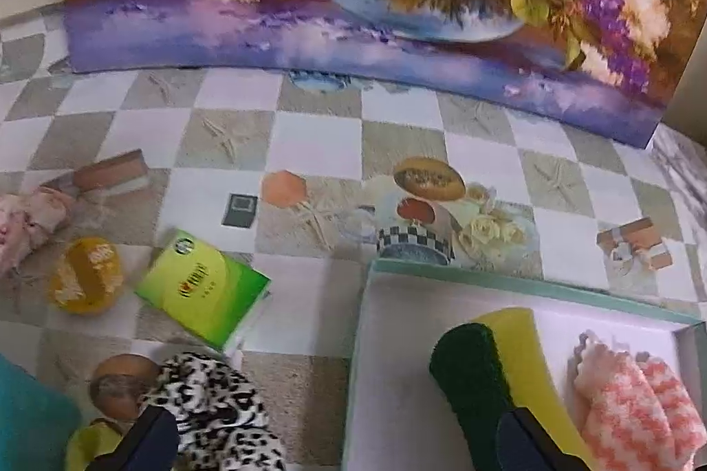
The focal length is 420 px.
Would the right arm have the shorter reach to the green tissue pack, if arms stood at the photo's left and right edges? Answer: no
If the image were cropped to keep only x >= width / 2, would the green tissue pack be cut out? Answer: yes
